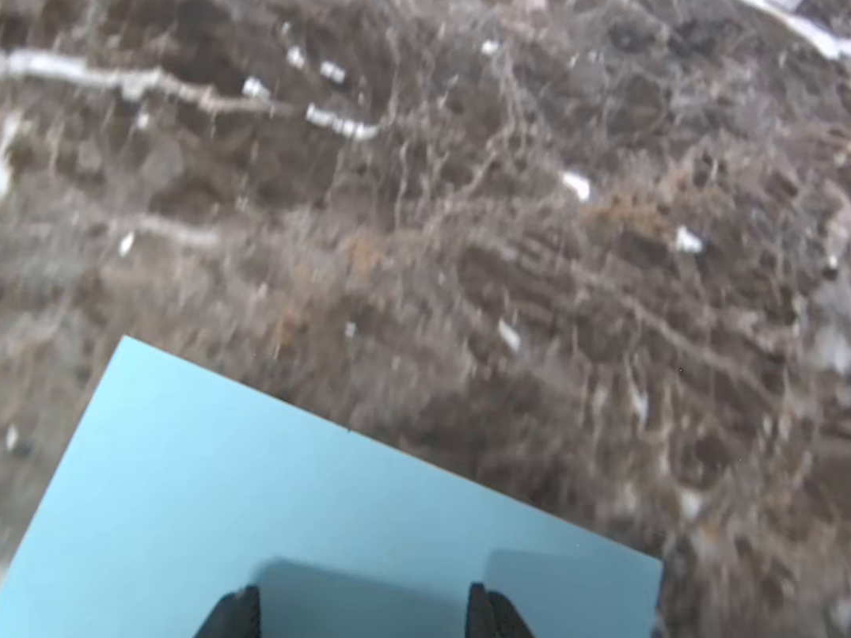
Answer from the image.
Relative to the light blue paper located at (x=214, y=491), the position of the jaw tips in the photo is lower.
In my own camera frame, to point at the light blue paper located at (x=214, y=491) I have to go up.
